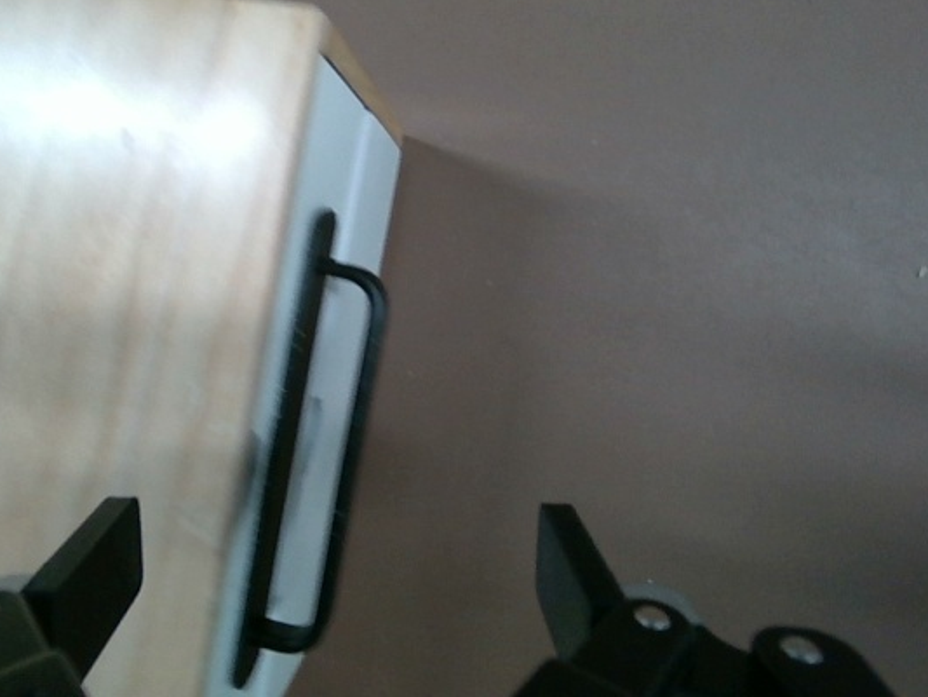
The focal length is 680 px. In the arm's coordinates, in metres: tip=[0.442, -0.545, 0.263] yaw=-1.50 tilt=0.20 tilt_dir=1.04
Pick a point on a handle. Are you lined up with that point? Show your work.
Handle: at (352, 436)
Where the gripper would land: (437, 392)
Offset right in the image ≈ -0.021 m
Offset up in the image ≈ 0.004 m
Image right, in the arm's axes = (cos(yaw), sin(yaw)) = (cos(-1.50), sin(-1.50)) = (0.071, -0.997)
Image up, in the arm's axes = (-sin(yaw), cos(yaw)) = (0.997, 0.071)
Move = offset right × image right + offset up × image up = -0.021 × (0.071, -0.997) + 0.004 × (0.997, 0.071) = (0.002, 0.021) m
Goal = tip + move = (0.442, -0.545) + (0.002, 0.021) = (0.444, -0.524) m
Distance to move = √(0.002² + 0.021²) = 0.021 m
Lined up (within 0.02 m)? 0.021 ≥ 0.02, so no
